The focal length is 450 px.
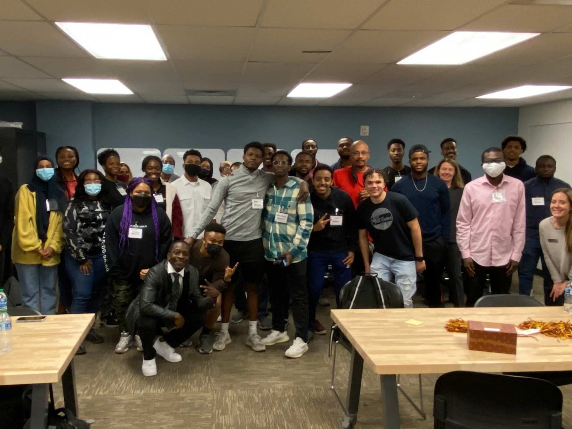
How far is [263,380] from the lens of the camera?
3.24m

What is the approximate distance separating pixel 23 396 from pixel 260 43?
293 centimetres

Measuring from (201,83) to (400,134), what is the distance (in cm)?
394

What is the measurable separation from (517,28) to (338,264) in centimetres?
219

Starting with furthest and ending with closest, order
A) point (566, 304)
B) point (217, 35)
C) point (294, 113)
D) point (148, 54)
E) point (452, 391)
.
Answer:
point (294, 113)
point (148, 54)
point (217, 35)
point (566, 304)
point (452, 391)

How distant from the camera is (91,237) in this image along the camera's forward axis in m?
3.56

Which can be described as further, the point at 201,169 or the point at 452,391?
the point at 201,169

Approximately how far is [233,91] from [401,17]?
3395 millimetres

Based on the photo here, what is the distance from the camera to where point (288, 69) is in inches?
184

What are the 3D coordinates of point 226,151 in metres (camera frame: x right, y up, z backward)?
(-1.02, 1.08, -7.63)

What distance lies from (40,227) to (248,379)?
6.74ft

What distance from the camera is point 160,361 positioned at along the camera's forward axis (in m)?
3.51

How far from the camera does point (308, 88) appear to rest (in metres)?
5.89

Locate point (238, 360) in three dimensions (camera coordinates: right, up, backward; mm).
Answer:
(-381, -1165, -3553)

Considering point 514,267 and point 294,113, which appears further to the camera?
point 294,113

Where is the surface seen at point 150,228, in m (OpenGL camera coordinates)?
(-1.08, -0.11, -3.53)

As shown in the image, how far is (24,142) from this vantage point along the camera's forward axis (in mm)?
6169

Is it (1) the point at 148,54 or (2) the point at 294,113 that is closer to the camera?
(1) the point at 148,54

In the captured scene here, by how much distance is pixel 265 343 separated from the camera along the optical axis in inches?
149

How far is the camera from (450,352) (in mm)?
1978

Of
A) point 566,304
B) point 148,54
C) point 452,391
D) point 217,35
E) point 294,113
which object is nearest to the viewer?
point 452,391

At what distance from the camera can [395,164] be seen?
488cm

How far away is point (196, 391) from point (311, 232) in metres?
1.47
